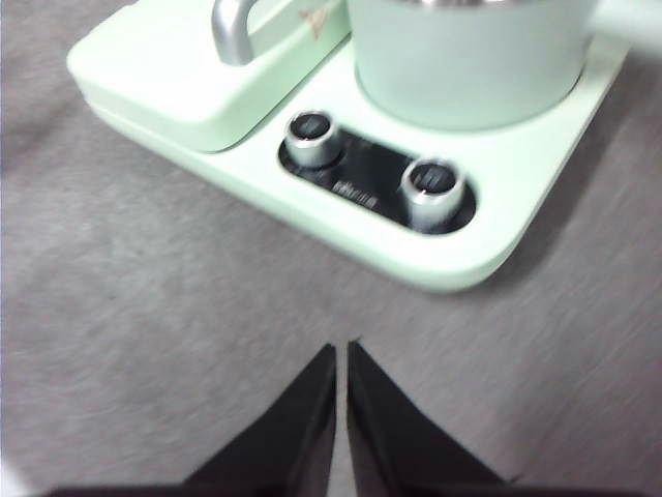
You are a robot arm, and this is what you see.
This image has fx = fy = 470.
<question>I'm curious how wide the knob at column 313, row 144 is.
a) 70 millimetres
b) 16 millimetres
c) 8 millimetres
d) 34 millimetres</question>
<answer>d</answer>
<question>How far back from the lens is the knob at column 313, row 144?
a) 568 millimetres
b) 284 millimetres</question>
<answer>b</answer>
